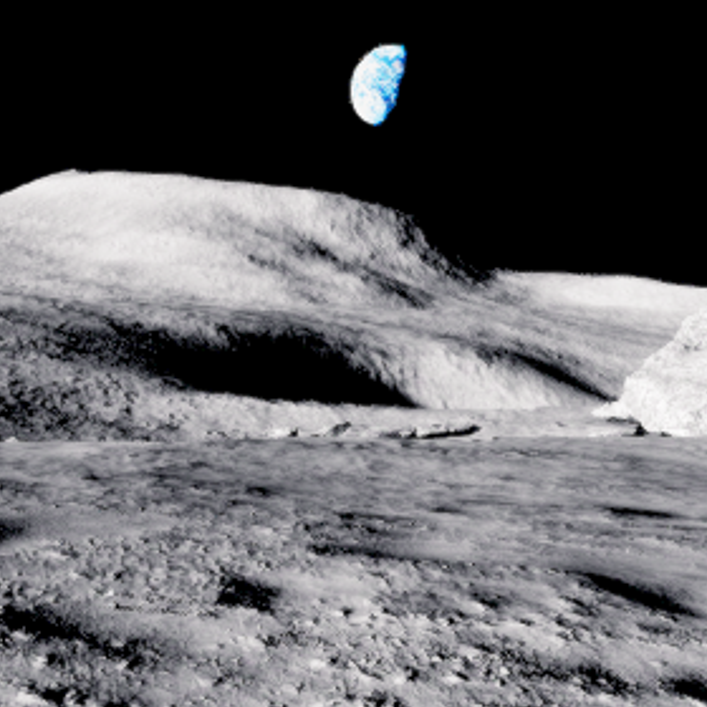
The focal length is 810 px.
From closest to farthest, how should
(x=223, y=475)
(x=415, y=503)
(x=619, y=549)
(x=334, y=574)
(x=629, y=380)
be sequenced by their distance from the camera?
(x=334, y=574), (x=619, y=549), (x=415, y=503), (x=223, y=475), (x=629, y=380)

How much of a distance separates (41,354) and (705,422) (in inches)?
2788

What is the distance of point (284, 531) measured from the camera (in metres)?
6.03

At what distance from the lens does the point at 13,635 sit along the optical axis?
129 inches

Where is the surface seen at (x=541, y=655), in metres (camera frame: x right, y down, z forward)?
(0.76, 1.22, 3.07)

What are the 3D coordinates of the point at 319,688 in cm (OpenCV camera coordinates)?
(-13, 123, 279)

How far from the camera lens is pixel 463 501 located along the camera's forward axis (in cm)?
908

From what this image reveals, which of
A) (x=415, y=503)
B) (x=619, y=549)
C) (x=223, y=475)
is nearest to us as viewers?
(x=619, y=549)

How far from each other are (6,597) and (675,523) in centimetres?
540

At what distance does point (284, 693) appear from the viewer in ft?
8.96

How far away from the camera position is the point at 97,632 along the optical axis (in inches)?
132

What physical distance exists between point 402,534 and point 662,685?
335cm

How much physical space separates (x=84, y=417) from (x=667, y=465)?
162 feet

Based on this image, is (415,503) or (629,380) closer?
(415,503)

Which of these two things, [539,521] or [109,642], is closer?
[109,642]

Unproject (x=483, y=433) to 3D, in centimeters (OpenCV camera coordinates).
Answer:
(813, 522, 5007)

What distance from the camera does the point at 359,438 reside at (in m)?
21.5

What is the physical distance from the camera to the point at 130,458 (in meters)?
13.0

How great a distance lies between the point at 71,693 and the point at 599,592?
8.50ft

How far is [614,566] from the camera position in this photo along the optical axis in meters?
4.58

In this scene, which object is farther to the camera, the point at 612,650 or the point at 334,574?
the point at 334,574

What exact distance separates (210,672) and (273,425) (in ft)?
187

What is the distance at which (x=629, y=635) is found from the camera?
10.8 ft
